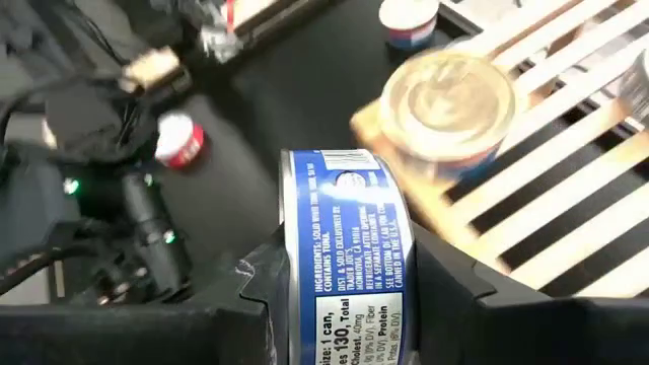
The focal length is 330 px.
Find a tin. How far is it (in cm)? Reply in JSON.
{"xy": [449, 95], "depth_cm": 21.7}
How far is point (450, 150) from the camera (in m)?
0.201
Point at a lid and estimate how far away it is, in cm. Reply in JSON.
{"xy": [404, 14], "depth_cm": 48.9}
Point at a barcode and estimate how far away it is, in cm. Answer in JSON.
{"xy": [341, 158], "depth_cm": 10.3}
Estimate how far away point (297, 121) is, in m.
0.515
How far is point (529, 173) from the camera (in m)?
0.226
